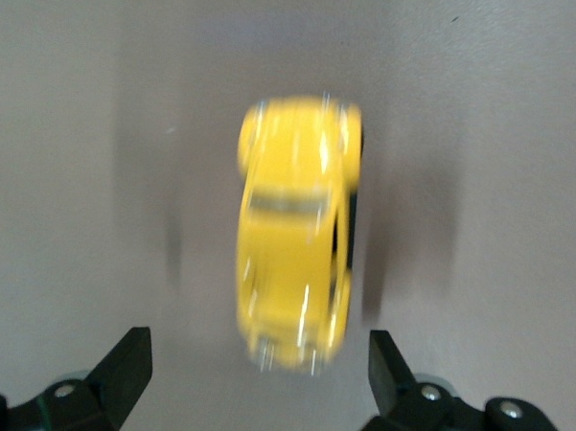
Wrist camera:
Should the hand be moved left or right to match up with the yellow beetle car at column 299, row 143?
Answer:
Right
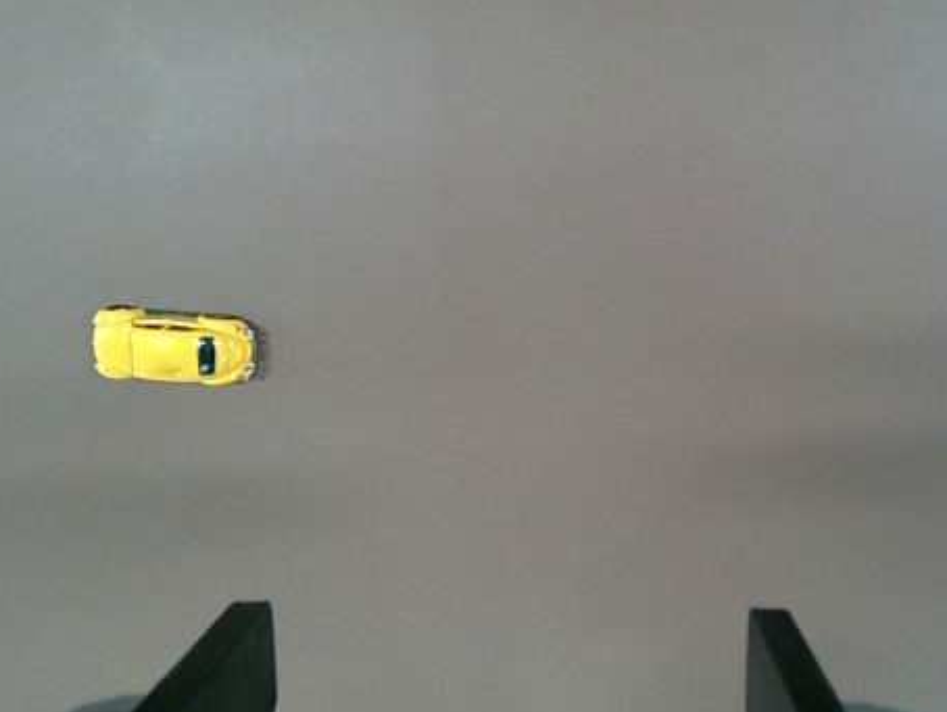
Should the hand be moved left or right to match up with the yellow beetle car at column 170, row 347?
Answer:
Left
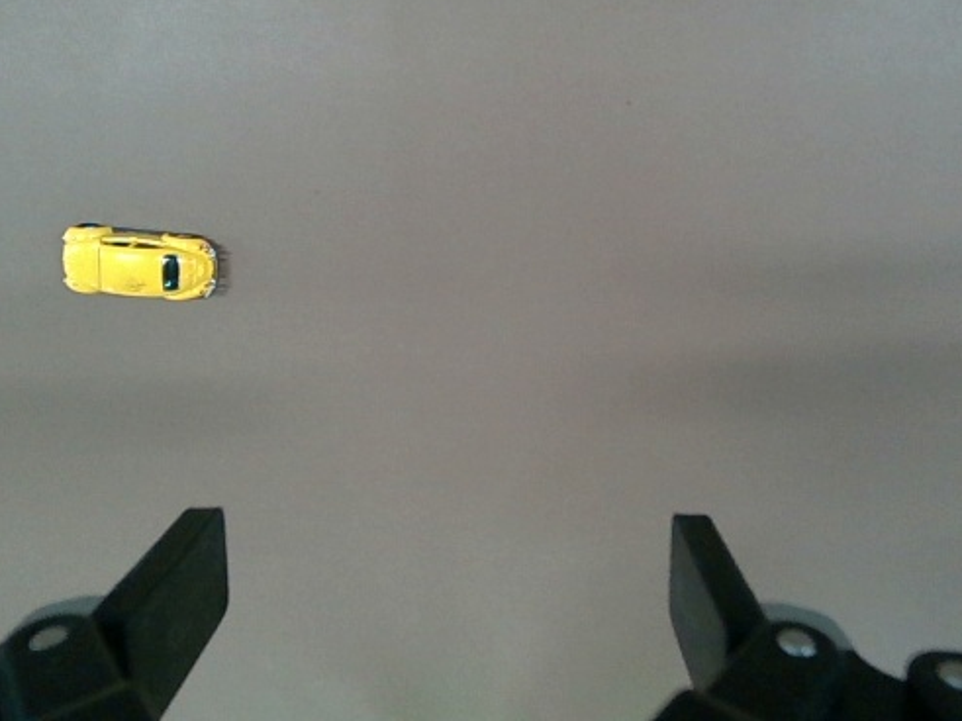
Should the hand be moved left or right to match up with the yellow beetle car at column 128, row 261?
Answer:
Left
